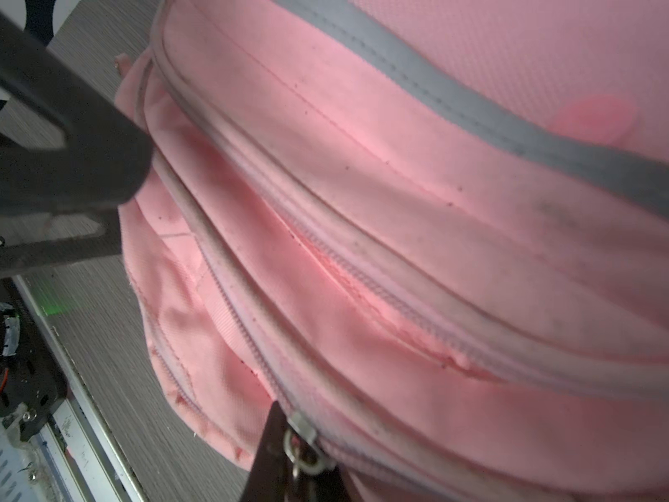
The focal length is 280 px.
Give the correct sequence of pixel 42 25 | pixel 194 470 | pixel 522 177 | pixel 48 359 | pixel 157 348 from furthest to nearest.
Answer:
pixel 42 25 > pixel 48 359 > pixel 194 470 > pixel 157 348 > pixel 522 177

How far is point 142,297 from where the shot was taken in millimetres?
108

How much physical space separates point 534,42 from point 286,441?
0.112 meters

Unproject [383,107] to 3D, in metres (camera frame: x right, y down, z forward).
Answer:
(0.013, -0.037, 0.081)

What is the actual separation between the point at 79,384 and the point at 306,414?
29.4 cm

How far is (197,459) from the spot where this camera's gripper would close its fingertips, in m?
0.184

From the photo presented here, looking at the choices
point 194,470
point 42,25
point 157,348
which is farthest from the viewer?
point 42,25

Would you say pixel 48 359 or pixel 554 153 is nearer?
pixel 554 153

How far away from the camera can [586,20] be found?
78 mm

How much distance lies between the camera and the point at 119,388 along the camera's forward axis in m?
0.229

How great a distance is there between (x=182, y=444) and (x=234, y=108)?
24.6 cm

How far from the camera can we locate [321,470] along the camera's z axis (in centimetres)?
6.3

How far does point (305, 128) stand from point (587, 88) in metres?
0.069

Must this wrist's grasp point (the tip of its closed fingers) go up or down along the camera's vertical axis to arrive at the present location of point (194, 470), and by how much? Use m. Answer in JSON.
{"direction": "down", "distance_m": 0.113}

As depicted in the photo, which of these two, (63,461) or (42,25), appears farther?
(42,25)

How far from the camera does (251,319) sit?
7.9cm

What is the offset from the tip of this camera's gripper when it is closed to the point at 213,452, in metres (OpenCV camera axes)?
(-0.081, 0.097, 0.116)

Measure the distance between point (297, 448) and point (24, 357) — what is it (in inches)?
13.58

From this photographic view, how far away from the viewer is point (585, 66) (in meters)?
0.077

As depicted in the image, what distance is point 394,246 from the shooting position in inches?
2.88

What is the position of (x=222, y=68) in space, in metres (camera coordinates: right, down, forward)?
(-0.040, -0.061, 0.096)

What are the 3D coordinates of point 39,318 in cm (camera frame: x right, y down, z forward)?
(-30.6, 6.6, 25.1)

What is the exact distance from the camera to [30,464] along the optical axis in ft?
0.735

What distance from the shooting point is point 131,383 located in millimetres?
228

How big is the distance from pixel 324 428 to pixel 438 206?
6.0 cm

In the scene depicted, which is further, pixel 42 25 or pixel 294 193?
pixel 42 25

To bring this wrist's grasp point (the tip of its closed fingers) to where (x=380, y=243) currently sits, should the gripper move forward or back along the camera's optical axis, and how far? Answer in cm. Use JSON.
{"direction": "back", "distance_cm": 1.9}
